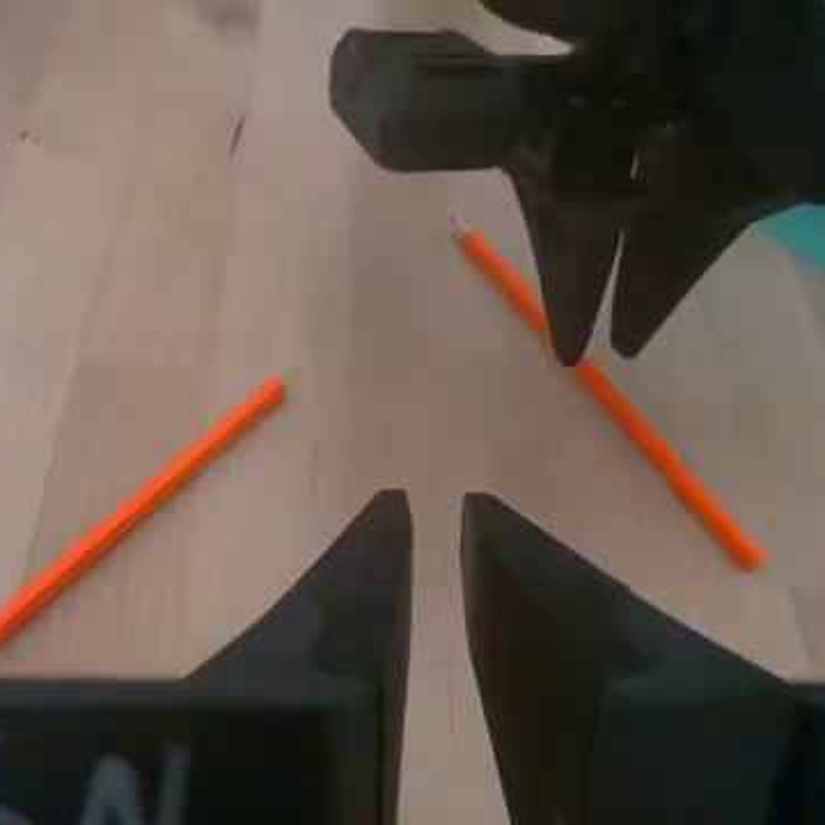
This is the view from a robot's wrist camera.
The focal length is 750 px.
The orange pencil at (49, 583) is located 147 mm from the end effector's fingertips.
